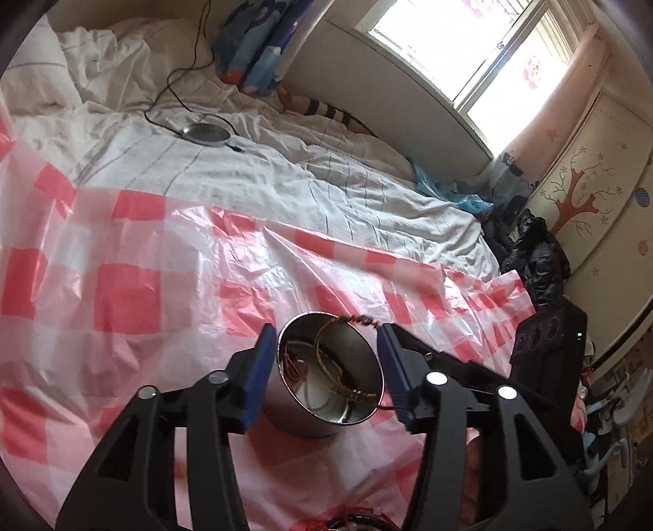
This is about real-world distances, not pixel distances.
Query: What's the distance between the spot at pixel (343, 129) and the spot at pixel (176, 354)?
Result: 89.2cm
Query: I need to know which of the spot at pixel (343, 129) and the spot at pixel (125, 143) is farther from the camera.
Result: the spot at pixel (343, 129)
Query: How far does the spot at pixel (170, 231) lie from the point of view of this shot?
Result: 20.2cm
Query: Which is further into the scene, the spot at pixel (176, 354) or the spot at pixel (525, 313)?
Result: the spot at pixel (525, 313)
